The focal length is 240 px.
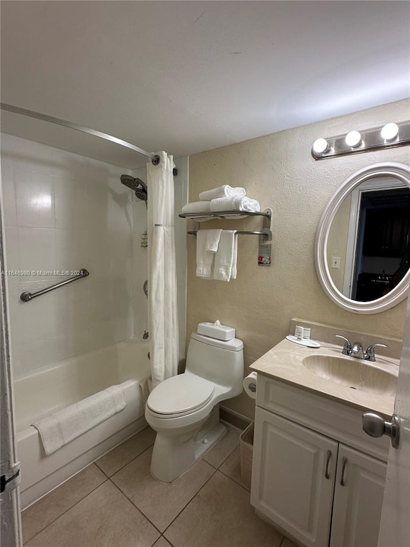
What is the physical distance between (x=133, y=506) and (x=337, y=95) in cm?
236

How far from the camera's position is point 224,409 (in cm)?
197

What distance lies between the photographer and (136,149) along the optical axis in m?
1.57

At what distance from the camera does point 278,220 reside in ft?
5.24

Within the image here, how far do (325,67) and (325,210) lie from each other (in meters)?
0.66

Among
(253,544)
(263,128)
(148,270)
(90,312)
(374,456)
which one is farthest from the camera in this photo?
(90,312)

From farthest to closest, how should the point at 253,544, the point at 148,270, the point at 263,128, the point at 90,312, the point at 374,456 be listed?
the point at 90,312 → the point at 148,270 → the point at 263,128 → the point at 253,544 → the point at 374,456

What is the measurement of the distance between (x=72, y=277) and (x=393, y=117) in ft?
7.81

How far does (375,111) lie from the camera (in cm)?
126

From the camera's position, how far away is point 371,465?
0.91 metres

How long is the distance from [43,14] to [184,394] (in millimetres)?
1837

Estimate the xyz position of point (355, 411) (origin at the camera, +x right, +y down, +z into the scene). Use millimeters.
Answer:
(573, 525, 930)

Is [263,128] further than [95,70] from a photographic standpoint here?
Yes

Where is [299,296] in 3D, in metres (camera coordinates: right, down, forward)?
(0.60, 0.15, 1.54)

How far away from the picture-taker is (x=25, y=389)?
181 cm

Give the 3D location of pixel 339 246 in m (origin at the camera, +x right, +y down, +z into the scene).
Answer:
(0.78, -0.16, 1.41)

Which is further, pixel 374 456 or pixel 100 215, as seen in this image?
pixel 100 215

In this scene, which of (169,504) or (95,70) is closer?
(95,70)

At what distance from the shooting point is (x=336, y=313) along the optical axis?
142 centimetres

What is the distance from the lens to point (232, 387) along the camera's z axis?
1.70m

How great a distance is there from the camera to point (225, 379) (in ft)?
5.65

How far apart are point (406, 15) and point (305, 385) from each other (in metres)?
1.33

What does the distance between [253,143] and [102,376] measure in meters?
2.34
